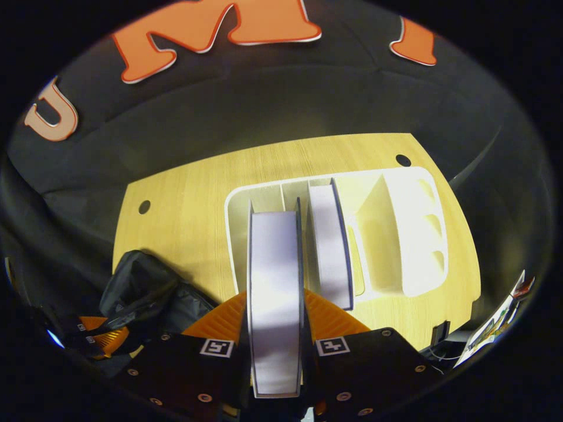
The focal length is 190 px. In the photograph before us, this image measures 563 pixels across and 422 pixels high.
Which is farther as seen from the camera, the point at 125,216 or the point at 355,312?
the point at 125,216

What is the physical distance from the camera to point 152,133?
36.9cm

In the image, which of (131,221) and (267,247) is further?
(131,221)

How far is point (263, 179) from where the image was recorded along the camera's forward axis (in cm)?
48.8

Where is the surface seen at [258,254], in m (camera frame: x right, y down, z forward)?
(-0.016, 0.036, 0.131)

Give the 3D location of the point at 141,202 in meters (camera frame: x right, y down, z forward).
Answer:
(-0.489, -0.038, 0.527)

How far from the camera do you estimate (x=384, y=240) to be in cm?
29.8

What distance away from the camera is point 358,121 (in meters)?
0.439

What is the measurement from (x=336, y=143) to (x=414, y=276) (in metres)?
0.455

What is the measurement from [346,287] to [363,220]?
257 mm

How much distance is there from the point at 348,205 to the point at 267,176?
232 millimetres

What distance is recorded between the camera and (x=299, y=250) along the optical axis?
13.1 cm

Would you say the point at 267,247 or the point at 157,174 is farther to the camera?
the point at 157,174

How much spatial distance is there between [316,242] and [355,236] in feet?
0.804

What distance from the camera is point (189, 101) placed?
30.8 cm

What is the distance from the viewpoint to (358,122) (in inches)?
17.66

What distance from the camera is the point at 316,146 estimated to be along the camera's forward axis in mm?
521
